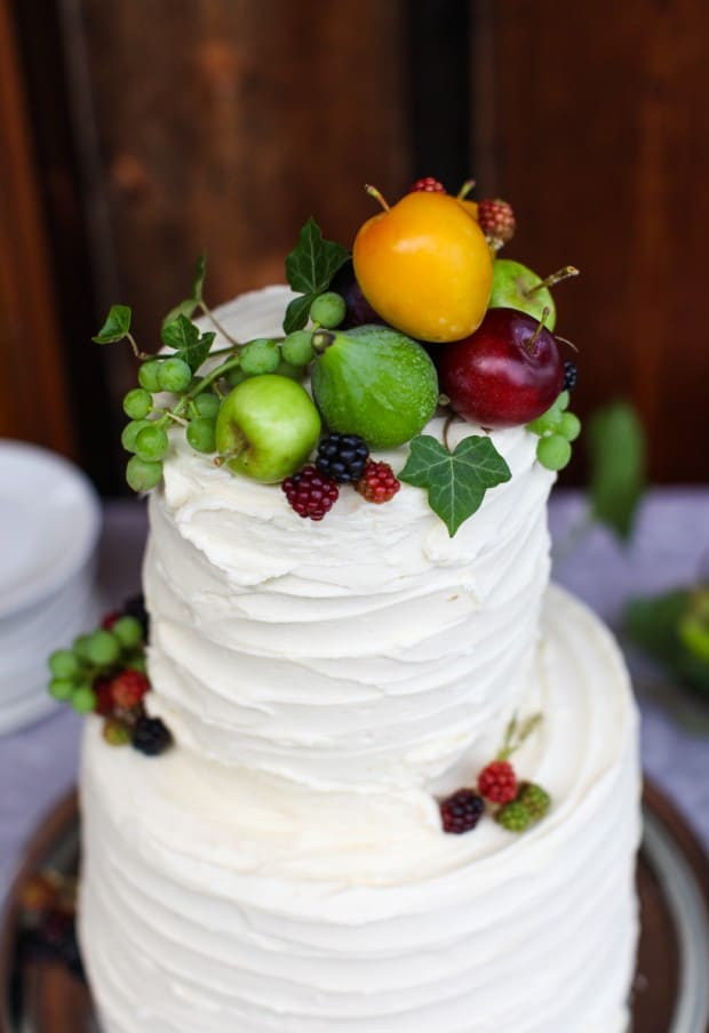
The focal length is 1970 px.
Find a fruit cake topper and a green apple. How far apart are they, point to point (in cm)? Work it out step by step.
Fruit cake topper: pixel (368, 366), depth ≈ 68.9 cm
Green apple: pixel (267, 427), depth ≈ 69.1 cm
Offset across the image ≈ 4.2 cm
Depth offset = 69.1 − 68.9 = 0.2 cm
Total distance = √(offset across the image² + depth offset²) = √(4.2² + 0.2²) = 4.2 cm
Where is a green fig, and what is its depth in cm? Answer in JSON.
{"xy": [373, 384], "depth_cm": 69.1}
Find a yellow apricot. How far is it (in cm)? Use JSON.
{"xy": [425, 267], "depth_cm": 68.7}
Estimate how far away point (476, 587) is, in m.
0.742
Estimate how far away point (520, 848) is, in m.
0.786
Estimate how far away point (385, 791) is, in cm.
78.2
